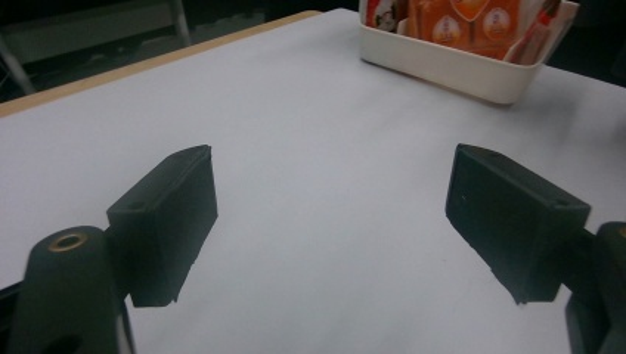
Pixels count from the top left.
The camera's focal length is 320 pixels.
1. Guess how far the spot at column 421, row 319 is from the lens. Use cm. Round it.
19 cm
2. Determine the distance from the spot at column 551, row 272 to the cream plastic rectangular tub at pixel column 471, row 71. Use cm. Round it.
35 cm
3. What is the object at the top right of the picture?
A cream plastic tub holding packets
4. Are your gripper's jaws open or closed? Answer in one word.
Open
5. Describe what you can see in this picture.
Two dark green gripper fingers are held apart over a white tabletop, with a cream tub of mostly orange packets near the far edge.
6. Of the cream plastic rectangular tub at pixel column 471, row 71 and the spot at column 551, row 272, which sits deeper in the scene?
the cream plastic rectangular tub at pixel column 471, row 71
